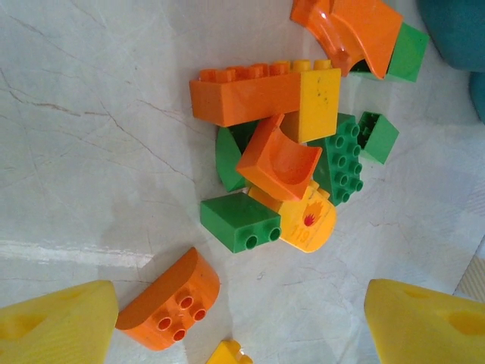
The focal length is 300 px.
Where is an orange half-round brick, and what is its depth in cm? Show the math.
Location: (163, 301)
Edges: (135, 339), (214, 269)
Apparent size = √((214 − 135)² + (339 − 269)²) = 106 px
True size ≈ 6.0 cm
Distance = focal length × true size / apparent size = 300 × 6.0 / 106 = 17.0 cm
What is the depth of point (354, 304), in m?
0.353
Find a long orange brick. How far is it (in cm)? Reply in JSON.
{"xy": [242, 95], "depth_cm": 13.6}
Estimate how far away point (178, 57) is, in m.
0.145
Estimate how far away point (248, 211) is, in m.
0.170
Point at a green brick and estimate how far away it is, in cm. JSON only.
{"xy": [239, 220], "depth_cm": 16.1}
